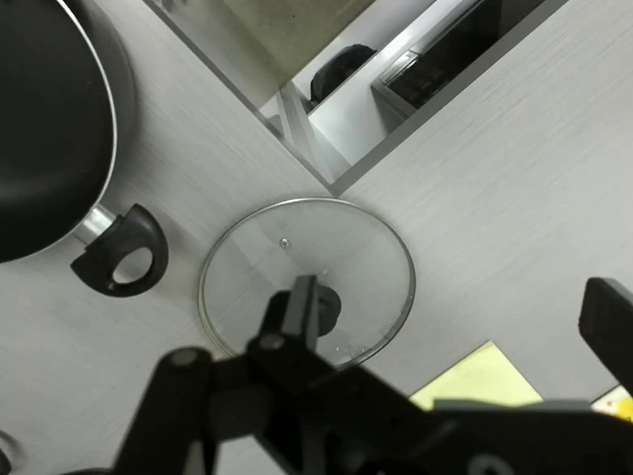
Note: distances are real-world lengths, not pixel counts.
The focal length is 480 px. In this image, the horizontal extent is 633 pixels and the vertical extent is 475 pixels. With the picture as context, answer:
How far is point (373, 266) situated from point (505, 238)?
0.515 feet

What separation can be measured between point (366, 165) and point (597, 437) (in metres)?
0.430

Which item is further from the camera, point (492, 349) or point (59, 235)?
point (492, 349)

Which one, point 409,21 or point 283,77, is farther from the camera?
point 283,77

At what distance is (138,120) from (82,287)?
0.191 meters

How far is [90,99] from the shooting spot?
0.426 m

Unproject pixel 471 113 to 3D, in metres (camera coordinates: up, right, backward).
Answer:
(0.124, 0.155, -0.473)

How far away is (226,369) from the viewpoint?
0.114 metres

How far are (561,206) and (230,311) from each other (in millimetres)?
393

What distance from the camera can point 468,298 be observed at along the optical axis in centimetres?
57.9

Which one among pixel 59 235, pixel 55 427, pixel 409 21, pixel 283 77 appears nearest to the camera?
pixel 59 235

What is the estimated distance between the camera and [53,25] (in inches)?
15.76

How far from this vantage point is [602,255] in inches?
22.35

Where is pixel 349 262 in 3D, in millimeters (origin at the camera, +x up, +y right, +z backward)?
(-28, 37, -538)

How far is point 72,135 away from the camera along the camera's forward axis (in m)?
0.439

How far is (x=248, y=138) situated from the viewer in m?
0.464

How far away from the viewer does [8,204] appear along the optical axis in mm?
453

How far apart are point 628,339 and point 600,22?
43.4 centimetres

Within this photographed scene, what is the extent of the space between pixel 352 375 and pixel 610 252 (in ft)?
1.932

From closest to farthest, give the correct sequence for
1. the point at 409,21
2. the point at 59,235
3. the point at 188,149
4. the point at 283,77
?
the point at 59,235
the point at 188,149
the point at 409,21
the point at 283,77

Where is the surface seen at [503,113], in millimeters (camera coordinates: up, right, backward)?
(125, 189, -476)

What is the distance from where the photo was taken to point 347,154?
2.996ft

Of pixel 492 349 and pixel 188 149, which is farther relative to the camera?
pixel 492 349
